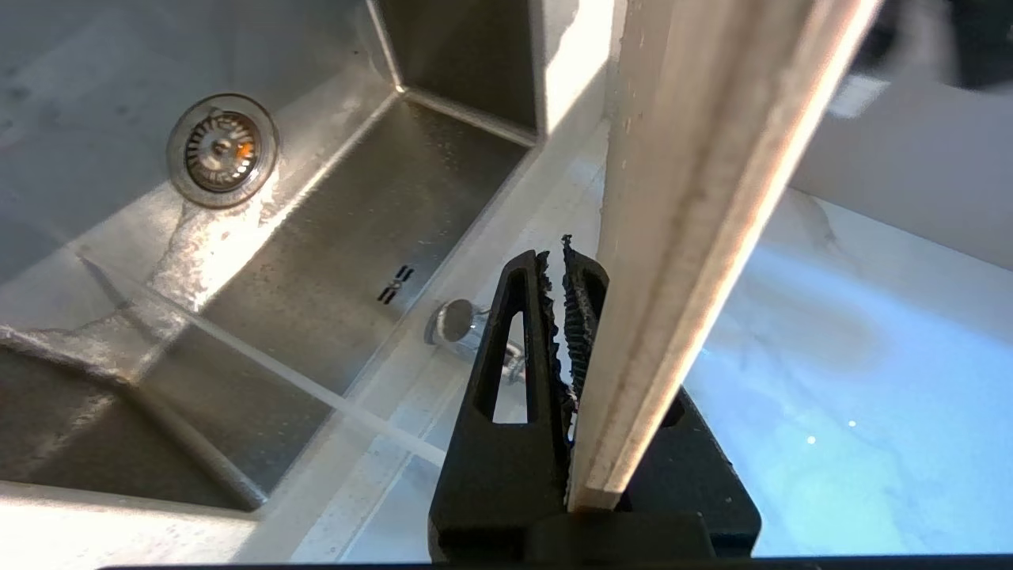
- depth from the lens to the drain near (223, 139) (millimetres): 497
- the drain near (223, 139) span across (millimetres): 116
